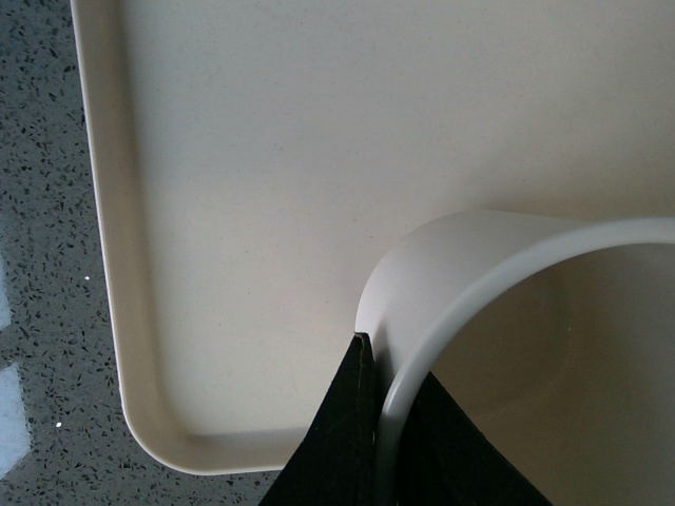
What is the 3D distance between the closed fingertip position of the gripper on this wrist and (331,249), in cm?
8.0

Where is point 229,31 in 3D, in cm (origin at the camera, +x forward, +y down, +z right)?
(16.5, -9.0, -4.2)

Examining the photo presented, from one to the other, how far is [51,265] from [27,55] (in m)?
0.082

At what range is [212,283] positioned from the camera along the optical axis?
0.577 feet

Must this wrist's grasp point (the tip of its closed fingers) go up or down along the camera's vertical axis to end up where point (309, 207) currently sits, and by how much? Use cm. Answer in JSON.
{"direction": "up", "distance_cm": 4.3}

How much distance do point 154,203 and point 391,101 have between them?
0.105 metres

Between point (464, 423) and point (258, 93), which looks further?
point (258, 93)

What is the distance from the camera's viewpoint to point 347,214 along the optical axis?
6.92 inches

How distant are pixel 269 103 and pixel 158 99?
4.4 centimetres

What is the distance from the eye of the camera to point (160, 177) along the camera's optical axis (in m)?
0.170

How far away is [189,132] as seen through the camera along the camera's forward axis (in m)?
0.169

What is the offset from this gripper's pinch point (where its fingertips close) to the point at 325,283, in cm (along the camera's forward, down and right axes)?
(7.7, -1.1, -1.4)

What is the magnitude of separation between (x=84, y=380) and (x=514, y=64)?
22.5 cm

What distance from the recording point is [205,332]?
17.8cm

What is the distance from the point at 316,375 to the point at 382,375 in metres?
0.108

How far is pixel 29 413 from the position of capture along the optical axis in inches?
7.01

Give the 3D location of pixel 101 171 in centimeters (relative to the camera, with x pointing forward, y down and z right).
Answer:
(15.8, -3.3, -8.9)

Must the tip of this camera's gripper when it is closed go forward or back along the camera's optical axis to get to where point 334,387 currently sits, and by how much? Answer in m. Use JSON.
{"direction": "back", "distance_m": 0.023}

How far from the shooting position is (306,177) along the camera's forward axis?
0.173 meters

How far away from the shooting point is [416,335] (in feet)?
0.235

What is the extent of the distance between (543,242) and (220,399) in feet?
0.516

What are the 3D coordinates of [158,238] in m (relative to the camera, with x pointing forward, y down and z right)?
(0.173, -0.008, -0.073)

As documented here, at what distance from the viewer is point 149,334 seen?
174 millimetres

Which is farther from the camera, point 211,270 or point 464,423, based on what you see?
point 211,270
